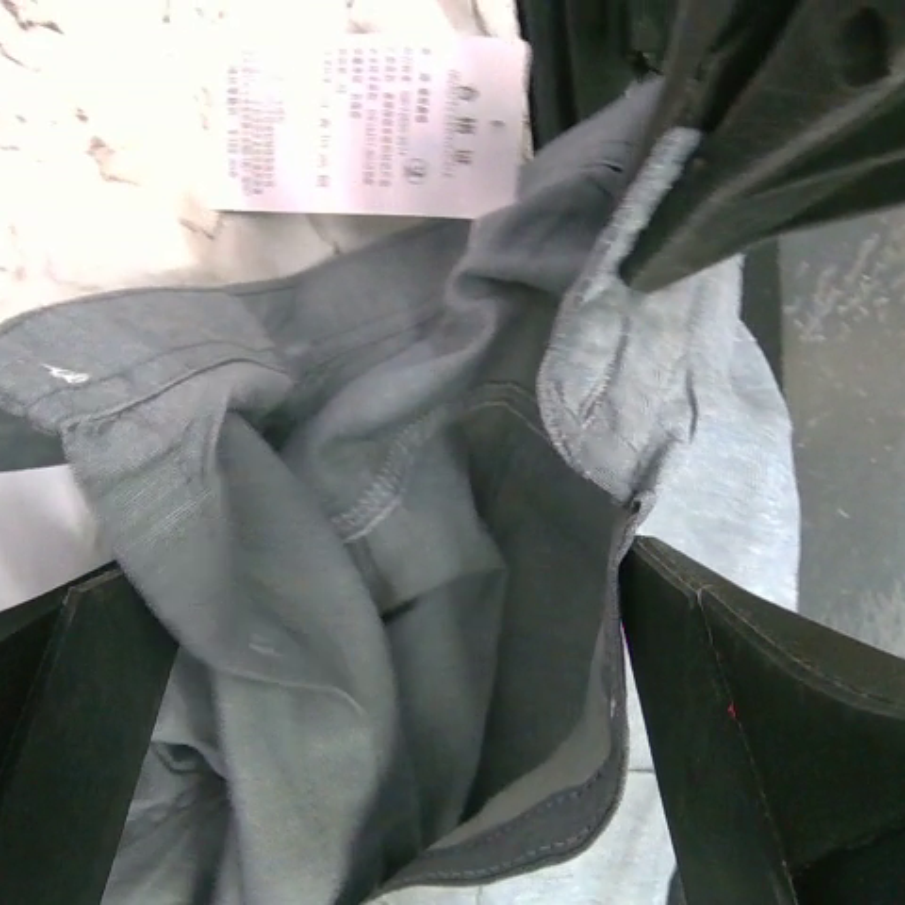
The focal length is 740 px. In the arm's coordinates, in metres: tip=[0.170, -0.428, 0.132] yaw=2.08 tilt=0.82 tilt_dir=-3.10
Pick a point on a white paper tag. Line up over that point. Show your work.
White paper tag: at (361, 123)
Where the gripper would land: (337, 513)
Offset right in the image ≈ 0.033 m
Offset up in the image ≈ 0.113 m
Image right, in the arm's axes = (cos(yaw), sin(yaw)) = (cos(2.08), sin(2.08)) = (-0.487, 0.873)
Image up, in the arm's axes = (-sin(yaw), cos(yaw)) = (-0.873, -0.487)
Move = offset right × image right + offset up × image up = 0.033 × (-0.487, 0.873) + 0.113 × (-0.873, -0.487) = (-0.115, -0.026) m
Target = tip + move = (0.170, -0.428) + (-0.115, -0.026) = (0.055, -0.454) m
Distance to move = √((-0.115)² + (-0.026)²) = 0.118 m
Lined up already (within 0.02 m)? 0.118 ≥ 0.02, so no
